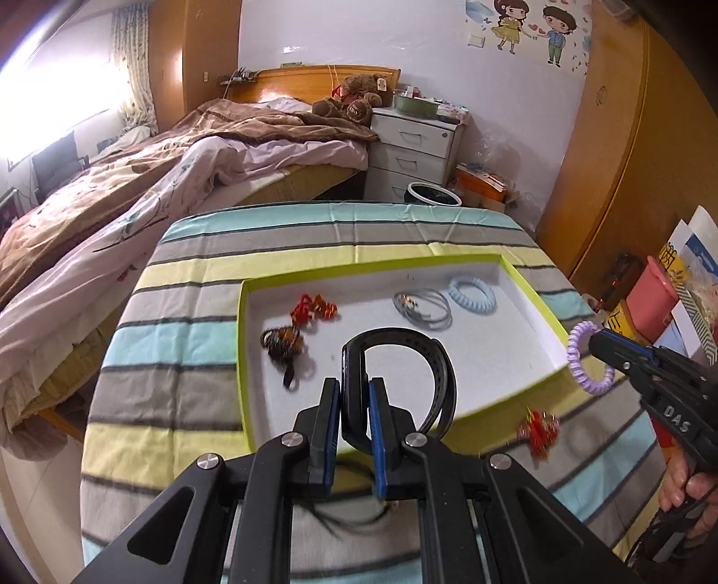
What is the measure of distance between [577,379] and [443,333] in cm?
12.7

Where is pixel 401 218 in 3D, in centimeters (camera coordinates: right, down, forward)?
(6.6, -13.8, 37.7)

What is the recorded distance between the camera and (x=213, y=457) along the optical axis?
6.3 centimetres

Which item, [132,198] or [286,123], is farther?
[286,123]

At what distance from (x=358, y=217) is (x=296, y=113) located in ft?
3.78

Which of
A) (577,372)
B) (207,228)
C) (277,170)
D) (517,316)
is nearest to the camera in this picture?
(577,372)

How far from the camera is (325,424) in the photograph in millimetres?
82

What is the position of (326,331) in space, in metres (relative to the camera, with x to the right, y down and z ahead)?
(-0.025, 0.014, 0.229)

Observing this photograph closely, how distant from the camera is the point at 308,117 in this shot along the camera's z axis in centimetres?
107.4

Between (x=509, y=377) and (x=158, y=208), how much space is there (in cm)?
67.7

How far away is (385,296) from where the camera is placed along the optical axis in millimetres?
262

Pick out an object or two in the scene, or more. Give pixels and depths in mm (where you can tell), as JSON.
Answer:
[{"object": "black band", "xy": [399, 354]}, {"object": "red ornament", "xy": [313, 309], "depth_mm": 236}, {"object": "striped counter", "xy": [188, 279], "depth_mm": 258}, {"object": "pale blue coil", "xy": [471, 292], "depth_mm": 281}, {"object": "tray", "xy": [244, 359], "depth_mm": 179}]

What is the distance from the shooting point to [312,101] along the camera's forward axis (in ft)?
4.69

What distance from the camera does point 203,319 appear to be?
22.5 cm

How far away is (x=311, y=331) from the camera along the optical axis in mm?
227

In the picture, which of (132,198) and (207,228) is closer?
(207,228)

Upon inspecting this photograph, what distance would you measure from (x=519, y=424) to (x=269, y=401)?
0.20 meters

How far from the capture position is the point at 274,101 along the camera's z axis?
140.2 cm
